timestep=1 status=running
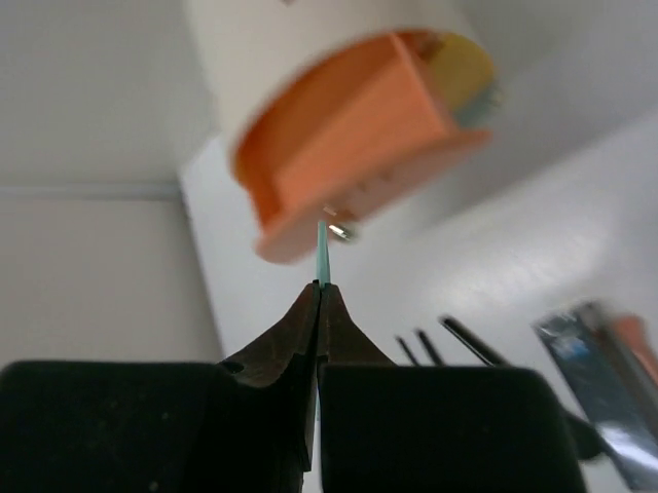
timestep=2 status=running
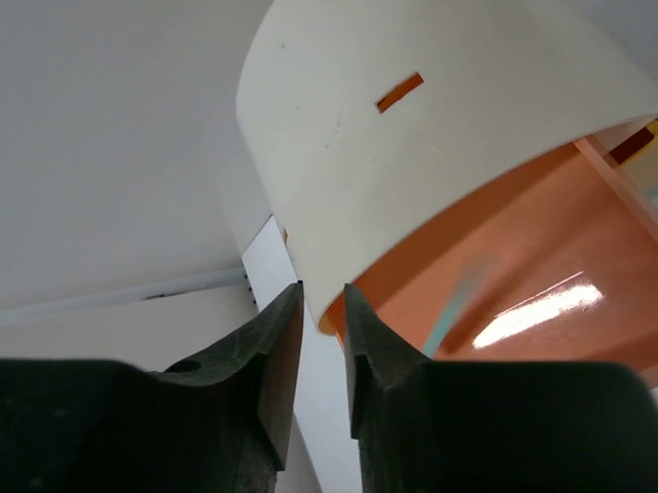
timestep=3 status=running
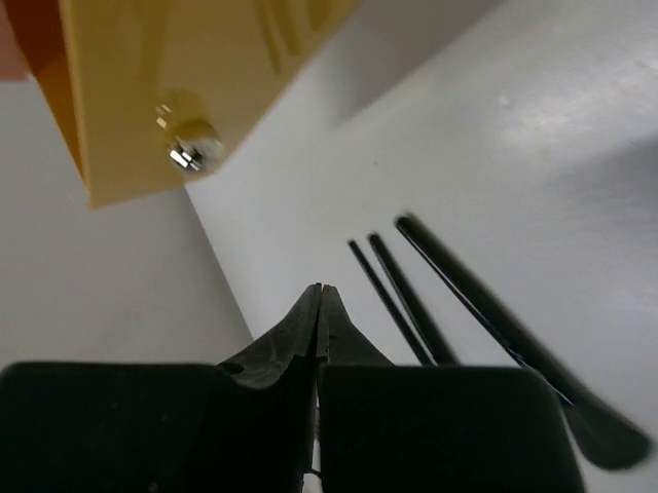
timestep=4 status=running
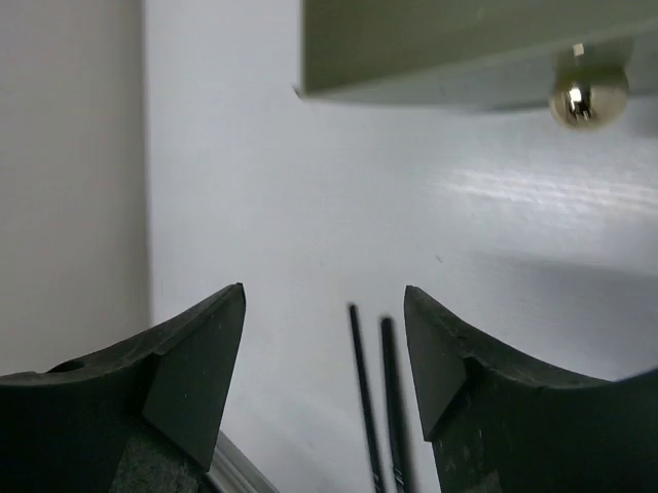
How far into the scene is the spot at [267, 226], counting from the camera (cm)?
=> 38.8 centimeters
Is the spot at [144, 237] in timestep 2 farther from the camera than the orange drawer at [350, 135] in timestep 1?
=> yes
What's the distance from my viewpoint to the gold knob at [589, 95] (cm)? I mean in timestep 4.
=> 12.7 centimeters
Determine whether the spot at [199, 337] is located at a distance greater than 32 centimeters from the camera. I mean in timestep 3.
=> yes
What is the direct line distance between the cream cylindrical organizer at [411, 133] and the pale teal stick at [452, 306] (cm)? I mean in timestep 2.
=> 10.9 centimeters
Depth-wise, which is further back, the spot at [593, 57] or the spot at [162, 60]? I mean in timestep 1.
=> the spot at [162, 60]
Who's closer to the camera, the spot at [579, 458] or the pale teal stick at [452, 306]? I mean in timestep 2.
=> the spot at [579, 458]
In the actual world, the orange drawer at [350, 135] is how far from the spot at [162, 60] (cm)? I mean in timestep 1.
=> 40.2 centimeters
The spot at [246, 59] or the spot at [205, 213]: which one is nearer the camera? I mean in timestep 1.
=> the spot at [246, 59]
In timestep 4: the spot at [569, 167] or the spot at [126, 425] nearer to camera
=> the spot at [126, 425]
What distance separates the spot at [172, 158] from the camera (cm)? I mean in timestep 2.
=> 48.5 centimeters
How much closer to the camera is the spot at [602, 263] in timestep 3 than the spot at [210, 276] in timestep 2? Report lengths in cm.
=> 67.2 centimeters
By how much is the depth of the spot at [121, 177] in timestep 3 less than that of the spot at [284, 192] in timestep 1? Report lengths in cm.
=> 19.4 centimeters
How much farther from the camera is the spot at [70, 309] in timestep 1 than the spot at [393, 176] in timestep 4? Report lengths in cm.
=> 45.5 centimeters
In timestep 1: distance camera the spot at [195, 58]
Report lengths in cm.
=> 58.3 centimeters
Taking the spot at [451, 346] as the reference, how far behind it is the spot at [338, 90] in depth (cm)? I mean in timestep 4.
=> 8.7 centimeters
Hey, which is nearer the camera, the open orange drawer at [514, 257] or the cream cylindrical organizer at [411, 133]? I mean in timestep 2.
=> the cream cylindrical organizer
